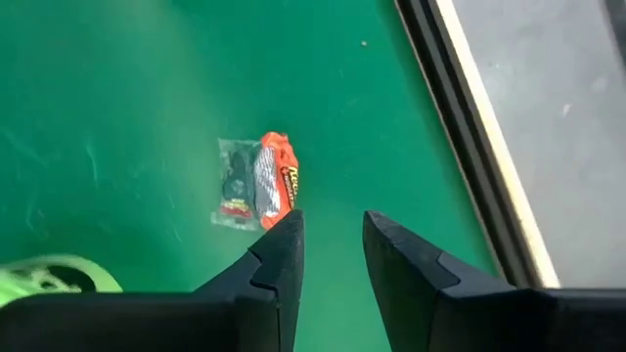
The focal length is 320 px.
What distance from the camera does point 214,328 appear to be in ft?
0.119

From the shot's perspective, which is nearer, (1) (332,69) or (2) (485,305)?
(2) (485,305)

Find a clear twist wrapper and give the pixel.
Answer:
(256, 183)

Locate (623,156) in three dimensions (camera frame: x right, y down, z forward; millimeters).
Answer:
(278, -15, 280)

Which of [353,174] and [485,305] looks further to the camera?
[353,174]

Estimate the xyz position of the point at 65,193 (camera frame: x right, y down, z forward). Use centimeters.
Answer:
(-19.7, 1.5, 25.1)

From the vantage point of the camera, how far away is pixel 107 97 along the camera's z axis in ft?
0.816

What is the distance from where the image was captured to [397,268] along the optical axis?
7.7cm

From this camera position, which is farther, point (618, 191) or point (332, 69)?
point (618, 191)

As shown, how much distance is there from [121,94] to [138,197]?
0.082 m

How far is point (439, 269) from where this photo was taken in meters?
0.066

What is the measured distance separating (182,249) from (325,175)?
0.131 m

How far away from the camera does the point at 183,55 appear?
0.250m

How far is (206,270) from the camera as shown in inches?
10.22

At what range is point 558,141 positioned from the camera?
0.274 m

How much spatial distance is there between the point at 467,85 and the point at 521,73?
0.207 ft

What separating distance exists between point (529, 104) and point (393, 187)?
13.9 cm

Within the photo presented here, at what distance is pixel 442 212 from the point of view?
26.6cm
